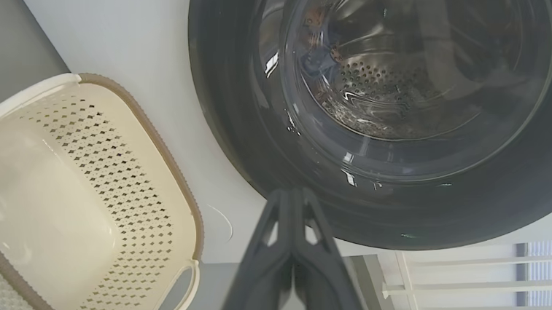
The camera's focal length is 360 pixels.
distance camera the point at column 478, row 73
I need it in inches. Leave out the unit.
14.6
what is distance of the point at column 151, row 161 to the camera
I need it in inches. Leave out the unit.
19.5
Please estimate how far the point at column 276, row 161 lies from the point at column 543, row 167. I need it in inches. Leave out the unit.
11.9
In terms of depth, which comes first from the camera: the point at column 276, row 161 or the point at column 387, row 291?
point at column 276, row 161
